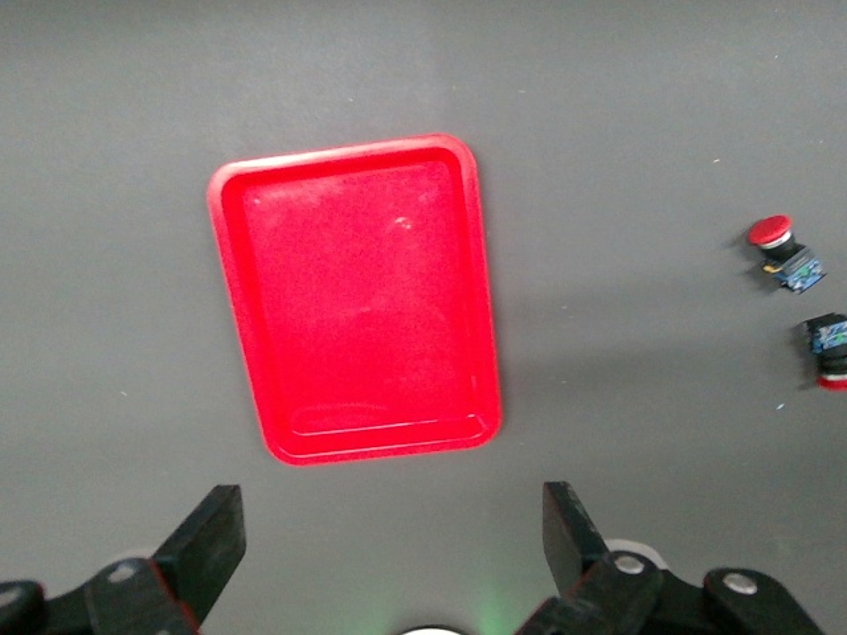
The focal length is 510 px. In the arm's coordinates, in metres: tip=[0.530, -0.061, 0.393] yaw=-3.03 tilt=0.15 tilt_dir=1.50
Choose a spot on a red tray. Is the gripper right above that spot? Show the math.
Red tray: at (351, 245)
Spot straight below the gripper: (428, 294)
Error right in the picture ≈ -0.079 m
Error up in the picture ≈ 0.054 m
Picture right, in the arm's axes = (cos(yaw), sin(yaw)) = (cos(-3.03), sin(-3.03)) = (-0.994, -0.111)
Picture up, in the arm's axes = (-sin(yaw), cos(yaw)) = (0.111, -0.994)
Move = error right × picture right + error up × picture up = -0.079 × (-0.994, -0.111) + 0.054 × (0.111, -0.994) = (0.085, -0.045) m
New position = tip + move = (0.530, -0.061) + (0.085, -0.045) = (0.615, -0.106) m
Length of the move = √(0.085² + (-0.045)²) = 0.096 m
Lined up (within 0.02 m)? 0.096 ≥ 0.02, so no
